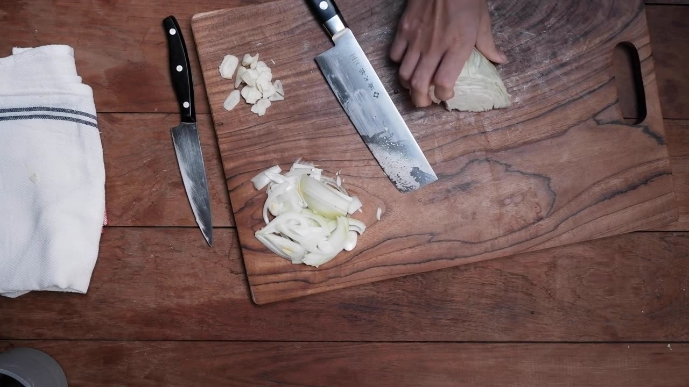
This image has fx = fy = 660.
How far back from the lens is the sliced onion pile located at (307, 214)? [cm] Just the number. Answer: 62.6
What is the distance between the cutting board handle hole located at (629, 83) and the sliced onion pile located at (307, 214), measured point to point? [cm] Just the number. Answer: 35.4
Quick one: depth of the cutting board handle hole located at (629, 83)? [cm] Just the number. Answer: 66.8
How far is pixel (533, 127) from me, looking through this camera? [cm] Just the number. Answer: 64.5
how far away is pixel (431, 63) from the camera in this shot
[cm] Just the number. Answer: 60.0
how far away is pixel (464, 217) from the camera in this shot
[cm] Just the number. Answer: 63.9
